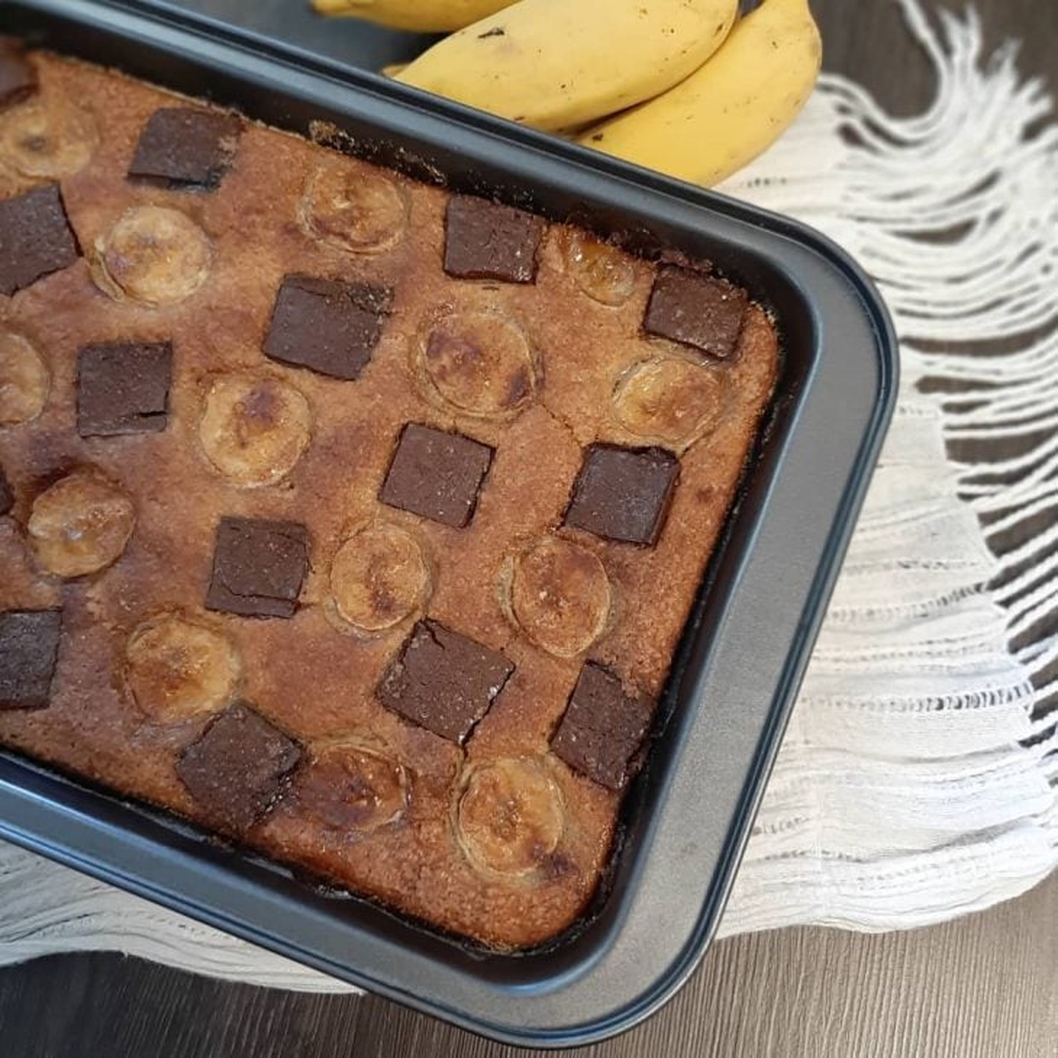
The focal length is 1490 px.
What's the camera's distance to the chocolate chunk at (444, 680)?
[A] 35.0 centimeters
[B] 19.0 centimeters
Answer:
[A]
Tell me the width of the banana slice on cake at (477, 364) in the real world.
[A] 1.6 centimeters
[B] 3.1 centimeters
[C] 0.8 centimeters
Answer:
[B]
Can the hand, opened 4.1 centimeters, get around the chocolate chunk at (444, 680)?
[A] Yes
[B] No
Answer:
[A]
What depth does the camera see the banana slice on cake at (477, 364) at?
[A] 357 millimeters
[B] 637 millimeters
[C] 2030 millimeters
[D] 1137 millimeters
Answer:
[A]
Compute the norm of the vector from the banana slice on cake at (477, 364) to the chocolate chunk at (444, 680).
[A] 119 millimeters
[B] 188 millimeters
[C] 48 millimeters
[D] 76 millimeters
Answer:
[D]
